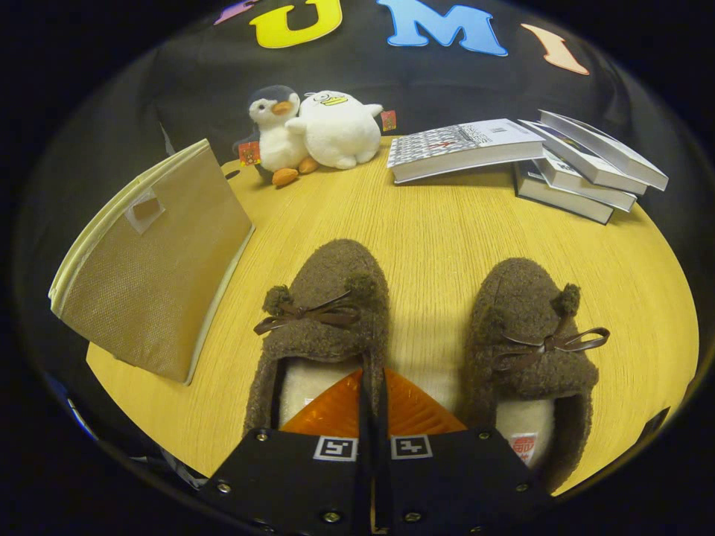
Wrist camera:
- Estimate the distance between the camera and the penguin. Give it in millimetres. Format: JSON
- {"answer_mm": 362}
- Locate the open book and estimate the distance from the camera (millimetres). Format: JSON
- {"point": null, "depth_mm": null}
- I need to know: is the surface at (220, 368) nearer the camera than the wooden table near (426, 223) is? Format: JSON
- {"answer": true}
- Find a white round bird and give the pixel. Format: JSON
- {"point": [337, 127]}
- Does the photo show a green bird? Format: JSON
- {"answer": false}
